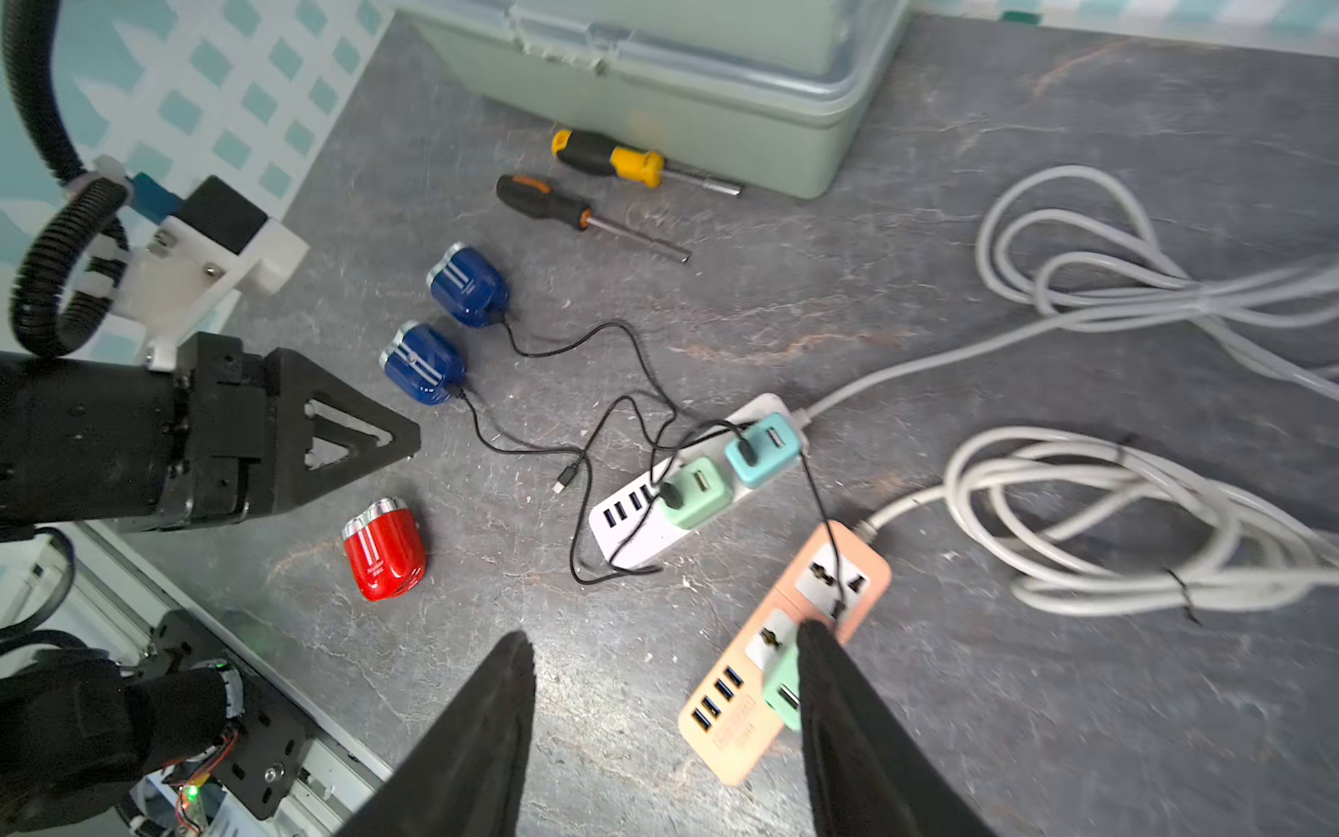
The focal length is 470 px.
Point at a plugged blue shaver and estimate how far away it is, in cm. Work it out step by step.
Pixel: (420, 361)
Edges: (393, 338), (452, 387)
Size in the image = sqrt((452 - 393)^2 + (387 - 338)^2) = 77 px
Actual size ≈ 6.7 cm
Distance from the camera = focal length * actual size / size in the image = 470 * 6.7 / 77 = 40.9 cm
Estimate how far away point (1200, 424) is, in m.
0.293
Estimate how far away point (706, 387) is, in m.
0.373
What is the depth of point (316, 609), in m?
0.407
